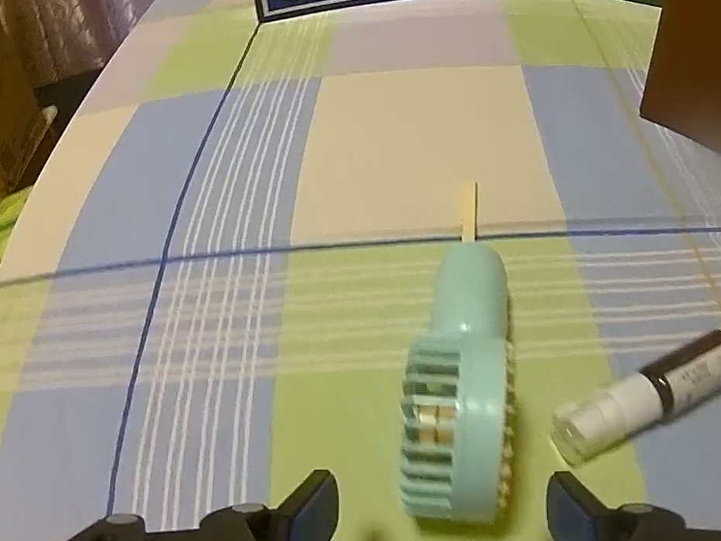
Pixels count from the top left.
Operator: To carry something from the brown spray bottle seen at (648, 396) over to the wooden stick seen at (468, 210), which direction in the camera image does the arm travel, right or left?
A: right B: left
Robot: B: left
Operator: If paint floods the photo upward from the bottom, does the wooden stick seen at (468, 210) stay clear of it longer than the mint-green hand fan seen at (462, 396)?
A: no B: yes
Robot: B: yes
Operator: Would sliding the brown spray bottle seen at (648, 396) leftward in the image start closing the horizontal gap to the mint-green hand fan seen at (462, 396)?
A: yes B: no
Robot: A: yes
